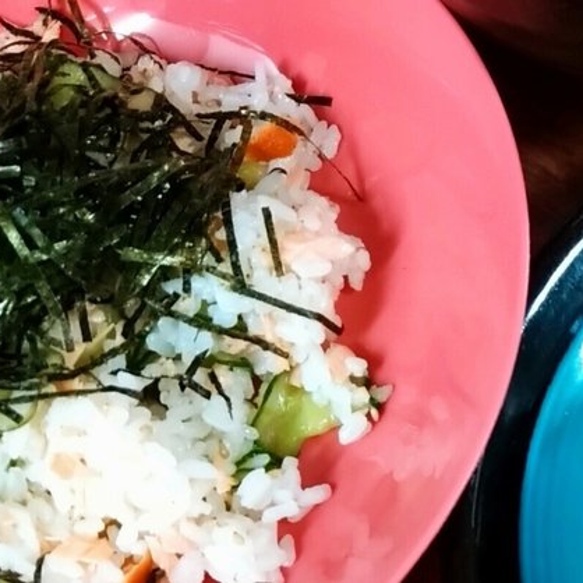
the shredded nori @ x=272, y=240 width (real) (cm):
0.2
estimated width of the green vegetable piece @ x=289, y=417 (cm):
1.5
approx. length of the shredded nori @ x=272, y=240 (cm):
1.5
